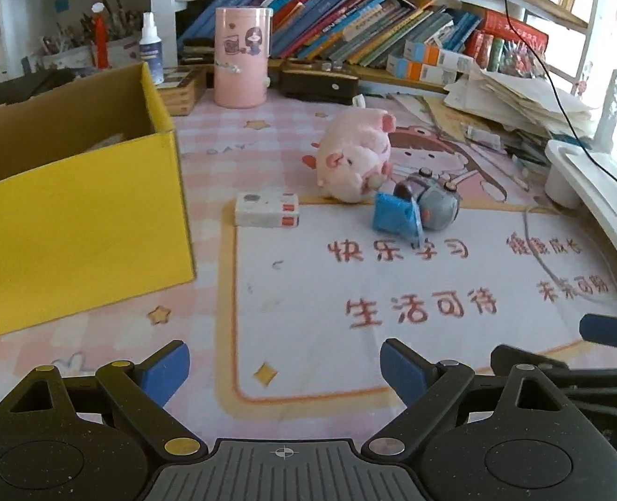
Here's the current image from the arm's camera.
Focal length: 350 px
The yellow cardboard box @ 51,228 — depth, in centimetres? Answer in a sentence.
Seen from the camera, the yellow cardboard box @ 51,228 lies at a depth of 15.7 centimeters.
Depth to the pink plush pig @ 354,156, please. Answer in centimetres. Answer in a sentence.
From where the picture was taken, the pink plush pig @ 354,156 is about 30.3 centimeters away.
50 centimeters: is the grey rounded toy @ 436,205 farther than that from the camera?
no
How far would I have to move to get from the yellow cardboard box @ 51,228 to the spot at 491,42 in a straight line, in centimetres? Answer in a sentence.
A string stretched from the yellow cardboard box @ 51,228 to the spot at 491,42 would measure 88.8 centimeters.
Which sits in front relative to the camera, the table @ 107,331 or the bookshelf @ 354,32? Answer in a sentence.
Between the table @ 107,331 and the bookshelf @ 354,32, the lens is nearest to the table.
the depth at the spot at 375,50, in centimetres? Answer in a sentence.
The spot at 375,50 is at a depth of 63.1 centimeters.
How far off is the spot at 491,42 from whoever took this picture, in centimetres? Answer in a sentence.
From where the picture was taken, the spot at 491,42 is about 63.0 centimeters away.
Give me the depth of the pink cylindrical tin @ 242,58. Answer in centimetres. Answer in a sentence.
The distance between the lens and the pink cylindrical tin @ 242,58 is 44.4 centimeters.
